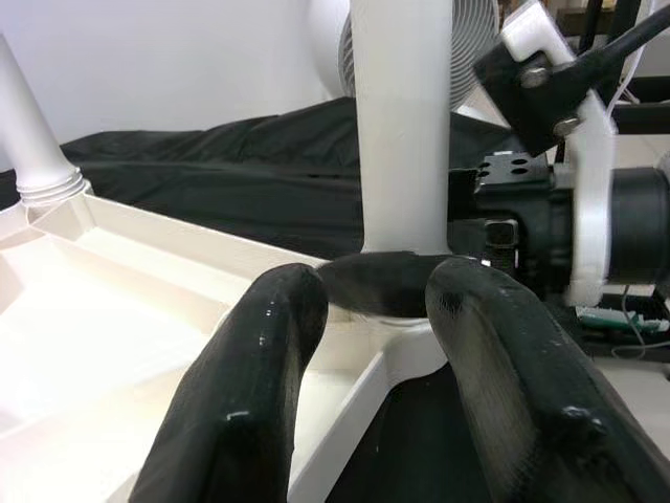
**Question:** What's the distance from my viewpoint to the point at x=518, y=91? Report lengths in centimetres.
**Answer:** 13.8

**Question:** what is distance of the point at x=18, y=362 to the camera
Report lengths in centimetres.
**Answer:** 25.6

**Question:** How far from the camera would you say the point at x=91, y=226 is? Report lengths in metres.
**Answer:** 0.361

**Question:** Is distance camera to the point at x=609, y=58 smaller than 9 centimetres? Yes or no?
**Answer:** No

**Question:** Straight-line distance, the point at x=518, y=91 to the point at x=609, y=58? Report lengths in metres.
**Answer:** 0.027

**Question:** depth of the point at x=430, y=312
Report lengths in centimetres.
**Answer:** 10.2

